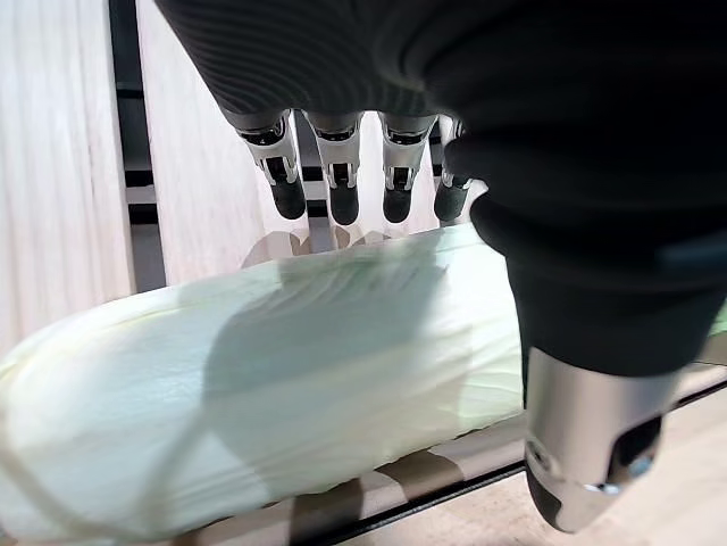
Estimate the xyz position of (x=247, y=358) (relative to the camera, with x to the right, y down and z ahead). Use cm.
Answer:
(-4.2, 2.2, 12.1)

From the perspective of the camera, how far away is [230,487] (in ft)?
0.321

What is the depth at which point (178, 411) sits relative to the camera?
114mm

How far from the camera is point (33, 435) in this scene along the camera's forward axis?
0.099 metres

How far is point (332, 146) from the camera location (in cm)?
14.2

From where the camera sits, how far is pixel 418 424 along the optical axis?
112 mm

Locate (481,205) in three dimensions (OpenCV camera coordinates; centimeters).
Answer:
(1.9, -1.6, 6.2)

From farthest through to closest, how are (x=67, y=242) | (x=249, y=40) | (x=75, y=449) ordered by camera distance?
1. (x=67, y=242)
2. (x=75, y=449)
3. (x=249, y=40)

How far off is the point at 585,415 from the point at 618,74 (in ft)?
0.178

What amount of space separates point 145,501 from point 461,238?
0.124 m

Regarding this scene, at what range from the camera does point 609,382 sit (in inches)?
2.38

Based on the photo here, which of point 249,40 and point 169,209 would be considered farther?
point 169,209

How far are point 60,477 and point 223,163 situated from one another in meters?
0.132

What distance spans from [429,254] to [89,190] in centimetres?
14.4

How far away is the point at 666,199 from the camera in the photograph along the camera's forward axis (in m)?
0.041

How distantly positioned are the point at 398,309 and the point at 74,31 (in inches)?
6.99

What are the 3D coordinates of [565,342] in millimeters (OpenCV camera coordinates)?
(34, 8, 62)

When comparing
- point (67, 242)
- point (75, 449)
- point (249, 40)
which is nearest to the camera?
point (249, 40)

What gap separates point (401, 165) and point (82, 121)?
5.29 inches

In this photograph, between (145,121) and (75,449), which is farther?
(145,121)

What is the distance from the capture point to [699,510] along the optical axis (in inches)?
4.01

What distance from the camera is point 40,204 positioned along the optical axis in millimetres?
143

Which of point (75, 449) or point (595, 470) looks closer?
point (595, 470)
